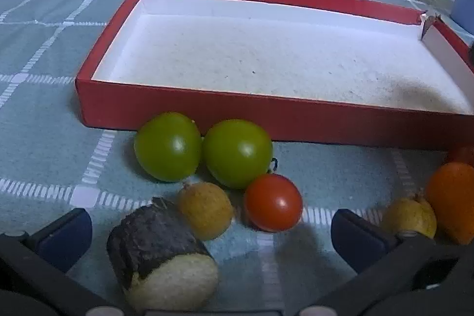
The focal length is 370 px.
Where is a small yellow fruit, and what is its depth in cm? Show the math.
Location: (207, 207)
Edge pixels: (192, 184), (221, 233)
Size in the image = √((221 − 192)² + (233 − 184)²) = 57 px
Physical size ≈ 2.4 cm
Distance = focal length × physical size ÷ size in the image = 370 × 2.4 ÷ 57 = 15.6 cm
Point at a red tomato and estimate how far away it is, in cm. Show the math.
Location: (272, 199)
Edge pixels: (244, 202), (302, 202)
Size in the image = 302 − 244 = 58 px
Physical size ≈ 2.6 cm
Distance = focal length × physical size ÷ size in the image = 370 × 2.6 ÷ 58 = 16.6 cm
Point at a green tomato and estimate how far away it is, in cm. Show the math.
Location: (166, 146)
Edge pixels: (140, 164), (199, 131)
Size in the image = √((199 − 140)² + (164 − 131)²) = 68 px
Physical size ≈ 3.3 cm
Distance = focal length × physical size ÷ size in the image = 370 × 3.3 ÷ 68 = 18.0 cm
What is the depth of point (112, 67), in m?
0.257
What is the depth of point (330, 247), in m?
0.157
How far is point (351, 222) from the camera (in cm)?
11.8
